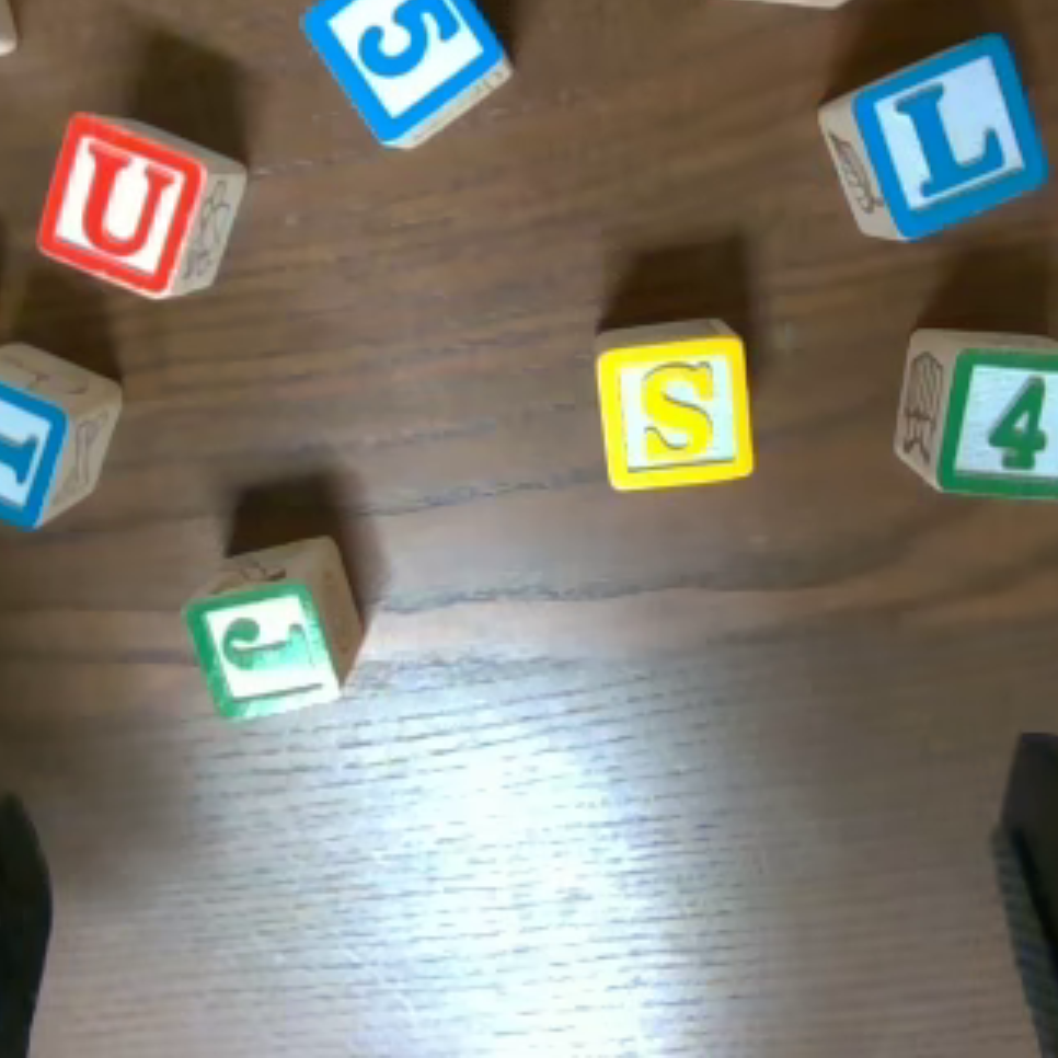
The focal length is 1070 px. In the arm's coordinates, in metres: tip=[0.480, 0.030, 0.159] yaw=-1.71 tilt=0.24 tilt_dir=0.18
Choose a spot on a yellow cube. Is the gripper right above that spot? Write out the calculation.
Yellow cube: at (675, 399)
Going straight down, the gripper lands at: (543, 471)
Error right in the picture ~ 0.028 m
Error up in the picture ~ 0.022 m
Picture right, in the arm's axes = (cos(yaw), sin(yaw)) = (cos(-1.71), sin(-1.71)) = (-0.139, -0.990)
Picture up, in the arm's axes = (-sin(yaw), cos(yaw)) = (0.990, -0.139)
Move = error right * picture right + error up * picture up = 0.028 * (-0.139, -0.990) + 0.022 * (0.990, -0.139) = (0.018, -0.031) m
Goal = tip + move = (0.480, 0.030) + (0.018, -0.031) = (0.498, -0.001) m
Length of the move = sqrt(0.018**2 + (-0.031)**2) = 0.036 m
Lined up (within 0.02 m)? 0.036 >= 0.02, so no
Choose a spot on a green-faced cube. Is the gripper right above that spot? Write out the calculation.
Green-faced cube: at (1003, 389)
Going straight down, the gripper lands at: (543, 471)
Error right in the picture ~ 0.093 m
Error up in the picture ~ 0.025 m
Picture right, in the arm's axes = (cos(yaw), sin(yaw)) = (cos(-1.71), sin(-1.71)) = (-0.139, -0.990)
Picture up, in the arm's axes = (-sin(yaw), cos(yaw)) = (0.990, -0.139)
Move = error right * picture right + error up * picture up = 0.093 * (-0.139, -0.990) + 0.025 * (0.990, -0.139) = (0.012, -0.096) m
Goal = tip + move = (0.480, 0.030) + (0.012, -0.096) = (0.492, -0.066) m
Length of the move = sqrt(0.012**2 + (-0.096)**2) = 0.097 m
Lined up (within 0.02 m)? 0.097 >= 0.02, so no
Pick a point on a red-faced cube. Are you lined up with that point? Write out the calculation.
Red-faced cube: at (142, 205)
Going straight down, the gripper lands at: (543, 471)
Error right in the picture ~ -0.082 m
Error up in the picture ~ 0.061 m
Picture right, in the arm's axes = (cos(yaw), sin(yaw)) = (cos(-1.71), sin(-1.71)) = (-0.139, -0.990)
Picture up, in the arm's axes = (-sin(yaw), cos(yaw)) = (0.990, -0.139)
Move = error right * picture right + error up * picture up = -0.082 * (-0.139, -0.990) + 0.061 * (0.990, -0.139) = (0.072, 0.073) m
Goal = tip + move = (0.480, 0.030) + (0.072, 0.073) = (0.552, 0.103) m
Length of the move = sqrt(0.072**2 + 0.073**2) = 0.103 m
Lined up (within 0.02 m)? 0.103 >= 0.02, so no
